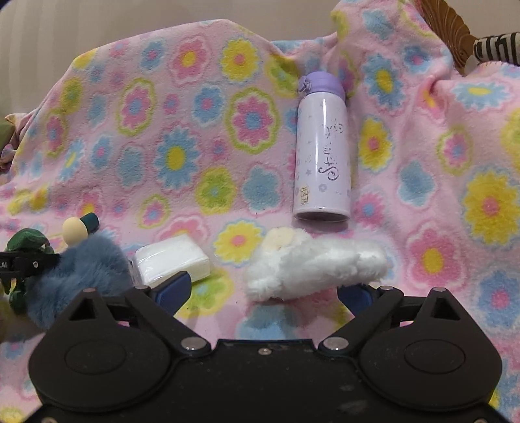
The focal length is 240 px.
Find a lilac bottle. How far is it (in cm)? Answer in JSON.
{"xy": [321, 156], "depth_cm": 24.6}
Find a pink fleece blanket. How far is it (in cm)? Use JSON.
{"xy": [208, 137], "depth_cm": 28.3}
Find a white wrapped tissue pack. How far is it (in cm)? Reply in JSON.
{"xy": [172, 260], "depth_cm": 18.7}
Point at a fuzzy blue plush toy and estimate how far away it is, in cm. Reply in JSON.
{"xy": [81, 270], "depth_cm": 14.5}
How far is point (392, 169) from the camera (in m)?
0.244
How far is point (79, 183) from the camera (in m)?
0.275
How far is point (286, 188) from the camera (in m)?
0.292
